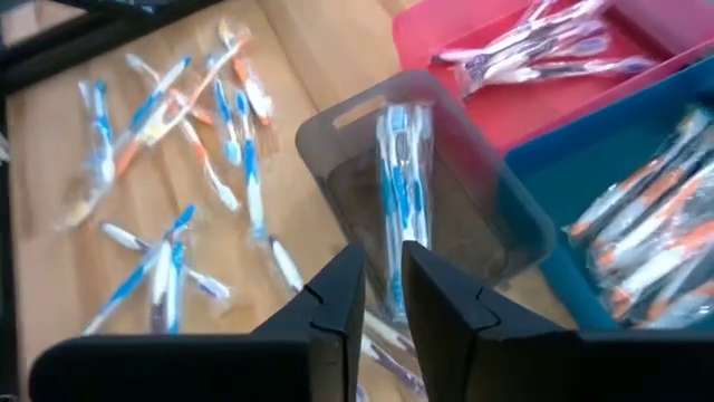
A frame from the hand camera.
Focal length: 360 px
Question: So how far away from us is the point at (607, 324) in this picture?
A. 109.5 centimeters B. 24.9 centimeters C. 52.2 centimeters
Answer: B

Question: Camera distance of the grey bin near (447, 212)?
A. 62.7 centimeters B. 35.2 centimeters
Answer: B

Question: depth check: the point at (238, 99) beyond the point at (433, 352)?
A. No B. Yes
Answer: B

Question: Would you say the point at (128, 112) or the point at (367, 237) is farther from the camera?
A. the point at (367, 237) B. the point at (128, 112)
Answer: B

